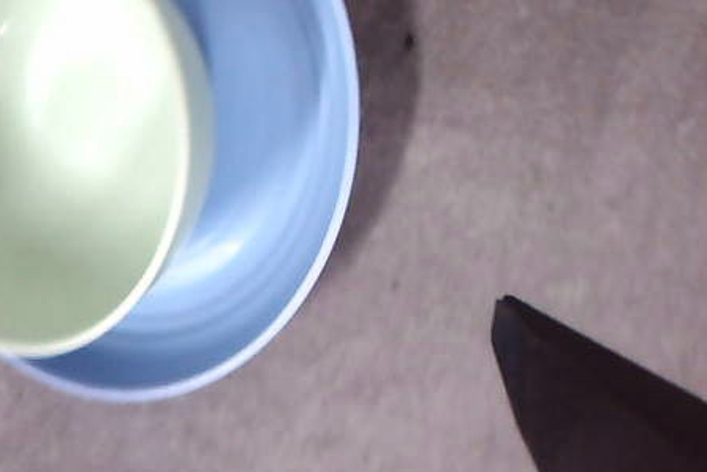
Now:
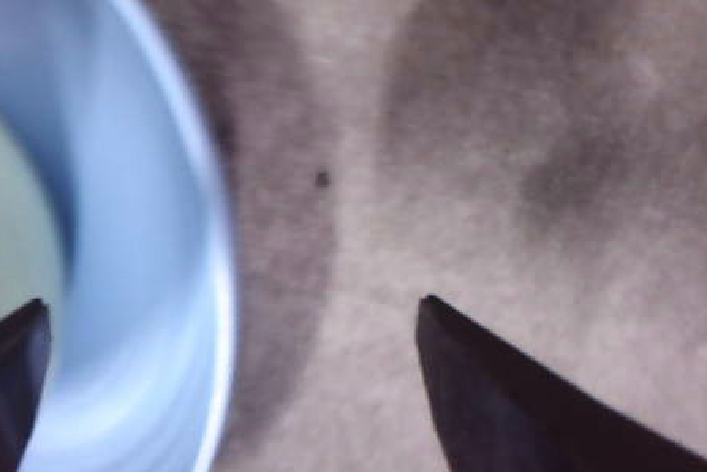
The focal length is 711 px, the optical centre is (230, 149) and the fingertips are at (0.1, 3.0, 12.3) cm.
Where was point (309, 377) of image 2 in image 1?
[395, 195]
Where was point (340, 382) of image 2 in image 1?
[420, 194]
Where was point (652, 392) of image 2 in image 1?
[647, 161]
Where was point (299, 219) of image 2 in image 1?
[390, 73]
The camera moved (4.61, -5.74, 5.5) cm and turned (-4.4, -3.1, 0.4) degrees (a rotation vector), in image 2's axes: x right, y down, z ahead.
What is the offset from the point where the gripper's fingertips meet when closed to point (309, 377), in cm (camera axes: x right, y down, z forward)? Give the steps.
Same point in image 1: (395, 195)
Lens distortion: small
With the camera's turn undone = (395, 195) rotated by (4.4, 3.1, -0.4) degrees = (436, 139)
Parallax in y = 139 - 377 = -238 px
Pixels from centre = 139 - 149 = -10 px
Depth = (focal length × move down - pixels from centre × move ahead) / parallax = (711 × (-5.74) - (-10) × 5.5) / (-238) = (-4081.14 - (-55)) / (-238) = -4026.14 / (-238) = 16.9 cm
Right of the camera = (x - centre x) × depth / focal length = (309 - 230) × 16.9 / 711 = 1.9 cm
Down from the camera = (y - centre y) × depth / focal length = (377 - 149) × 16.9 / 711 = 5.4 cm
Offset = (right, down, depth) - fingertips = (1.9, 5.4, 16.9) - (0.1, 3.0, 12.3) = (1.8, 2.4, 4.6) cm
Between the fingers? no
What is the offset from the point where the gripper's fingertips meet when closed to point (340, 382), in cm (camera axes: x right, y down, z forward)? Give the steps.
Same point in image 1: (420, 194)
Lens distortion: small
With the camera's turn undone = (420, 194) rotated by (4.4, 3.1, -0.4) degrees = (462, 138)
Parallax in y = 138 - 382 = -244 px
Pixels from centre = 138 - 149 = -11 px
Depth = (focal length × move down - pixels from centre × move ahead) / parallax = (711 × (-5.74) - (-11) × 5.5) / (-244) = (-4081.14 - (-60.5)) / (-244) = -4020.64 / (-244) = 16.5 cm
Right of the camera = (x - centre x) × depth / focal length = (340 - 230) × 16.5 / 711 = 2.6 cm
Down from the camera = (y - centre y) × depth / focal length = (382 - 149) × 16.5 / 711 = 5.4 cm
Offset = (right, down, depth) - fingertips = (2.6, 5.4, 16.5) - (0.1, 3.0, 12.3) = (2.5, 2.4, 4.2) cm
Between the fingers? no
